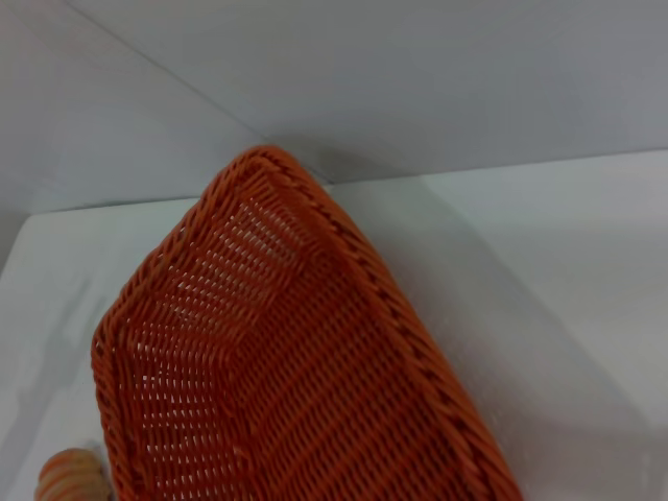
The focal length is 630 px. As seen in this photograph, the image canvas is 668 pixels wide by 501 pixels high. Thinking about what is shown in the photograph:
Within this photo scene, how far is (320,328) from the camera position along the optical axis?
0.43m

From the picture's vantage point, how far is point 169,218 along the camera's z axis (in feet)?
2.02

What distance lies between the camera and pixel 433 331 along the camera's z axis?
0.37 m

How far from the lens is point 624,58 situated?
26.8 cm

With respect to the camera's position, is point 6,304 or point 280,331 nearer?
point 280,331

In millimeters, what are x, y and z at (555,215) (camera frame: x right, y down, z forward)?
(119, -20, 352)

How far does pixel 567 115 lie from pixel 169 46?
210 millimetres

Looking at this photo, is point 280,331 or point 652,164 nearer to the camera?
point 652,164

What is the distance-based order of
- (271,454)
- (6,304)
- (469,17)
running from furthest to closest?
(6,304) → (271,454) → (469,17)

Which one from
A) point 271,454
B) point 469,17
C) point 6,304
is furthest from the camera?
point 6,304

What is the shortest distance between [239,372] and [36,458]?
0.28 m

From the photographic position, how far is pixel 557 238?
1.134 feet

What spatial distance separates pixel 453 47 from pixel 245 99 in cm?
14.2

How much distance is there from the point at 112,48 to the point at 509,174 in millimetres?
241

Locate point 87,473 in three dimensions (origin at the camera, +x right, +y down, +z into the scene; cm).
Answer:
(-19.9, 17.3, 50.0)

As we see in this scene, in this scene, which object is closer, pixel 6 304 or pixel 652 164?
pixel 652 164

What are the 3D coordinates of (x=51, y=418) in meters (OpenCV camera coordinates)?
(-0.279, 0.160, 0.615)

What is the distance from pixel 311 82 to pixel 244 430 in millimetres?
237

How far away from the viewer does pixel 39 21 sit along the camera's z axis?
0.35 m

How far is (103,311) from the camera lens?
627 mm

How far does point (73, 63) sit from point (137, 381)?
209mm

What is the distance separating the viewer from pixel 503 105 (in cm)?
32.3

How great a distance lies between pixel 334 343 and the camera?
0.41m
